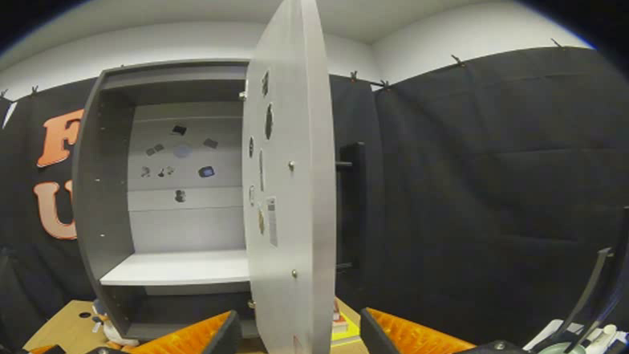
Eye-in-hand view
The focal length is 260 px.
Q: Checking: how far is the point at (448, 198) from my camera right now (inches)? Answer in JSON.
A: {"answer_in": 38.4}
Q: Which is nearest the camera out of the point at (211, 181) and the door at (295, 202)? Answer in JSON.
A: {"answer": "door at (295, 202)"}
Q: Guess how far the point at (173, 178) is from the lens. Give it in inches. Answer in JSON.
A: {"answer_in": 28.2}
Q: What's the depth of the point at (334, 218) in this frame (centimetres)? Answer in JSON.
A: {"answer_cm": 14.9}
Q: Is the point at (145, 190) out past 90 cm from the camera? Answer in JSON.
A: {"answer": false}
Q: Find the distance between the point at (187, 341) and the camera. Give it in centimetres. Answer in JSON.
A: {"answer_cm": 8.1}
